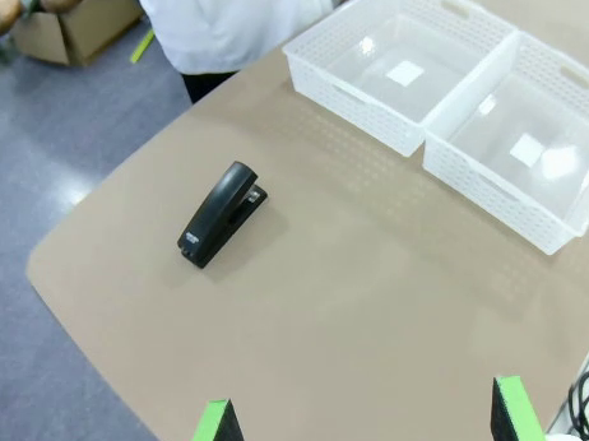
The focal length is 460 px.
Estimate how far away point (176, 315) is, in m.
0.49
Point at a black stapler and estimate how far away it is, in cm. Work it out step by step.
Location: (235, 195)
Edges: (184, 254), (255, 174)
Size in pixels = √((255 − 184)² + (254 − 174)²) = 107 px
Actual size ≈ 11.6 cm
Distance = focal length × actual size / size in pixels = 460 × 11.6 / 107 = 49.9 cm
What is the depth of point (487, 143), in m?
0.58
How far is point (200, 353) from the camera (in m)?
0.47
